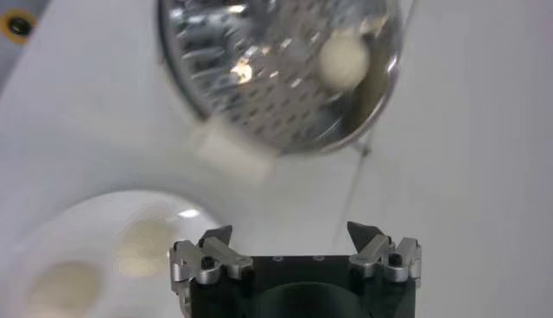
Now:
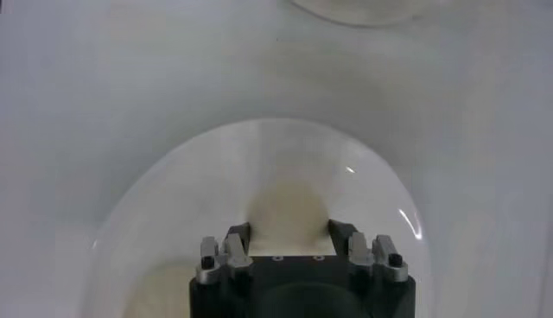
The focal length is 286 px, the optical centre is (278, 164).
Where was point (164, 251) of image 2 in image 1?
[64, 256]
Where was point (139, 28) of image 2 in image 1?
[90, 120]
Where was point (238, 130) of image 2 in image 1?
[133, 195]
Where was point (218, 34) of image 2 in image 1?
[139, 133]
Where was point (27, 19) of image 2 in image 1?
[17, 100]
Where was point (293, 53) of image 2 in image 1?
[183, 153]
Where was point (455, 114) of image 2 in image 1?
[275, 206]
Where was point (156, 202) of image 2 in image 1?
[69, 226]
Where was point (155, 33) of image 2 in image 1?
[100, 124]
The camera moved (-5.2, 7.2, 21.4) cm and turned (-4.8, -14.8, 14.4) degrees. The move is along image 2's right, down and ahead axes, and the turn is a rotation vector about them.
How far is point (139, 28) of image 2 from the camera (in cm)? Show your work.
Match in image 1: (90, 120)
Lens distortion: small
Corrected for the turn = (90, 120) rotated by (4.8, 14.8, -14.4) degrees = (173, 137)
Parallax in y = 137 - 28 = 109 px
Pixels from centre = 137 - 164 = -27 px
Depth = (focal length * move down - pixels from centre * move ahead) / parallax = (286 * 7.2 - (-27) * 21.4) / 109 = (2059.2 - (-577.8)) / 109 = 2637 / 109 = 24.2 cm
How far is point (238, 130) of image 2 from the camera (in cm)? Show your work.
Match in image 1: (133, 195)
Lens distortion: small
Corrected for the turn = (133, 195) rotated by (4.8, 14.8, -14.4) degrees = (225, 192)
Parallax in y = 192 - 130 = 62 px
Pixels from centre = 192 - 164 = 28 px
Depth = (focal length * move down - pixels from centre * move ahead) / parallax = (286 * 7.2 - 28 * 21.4) / 62 = (2059.2 - 599.2) / 62 = 1460 / 62 = 23.5 cm
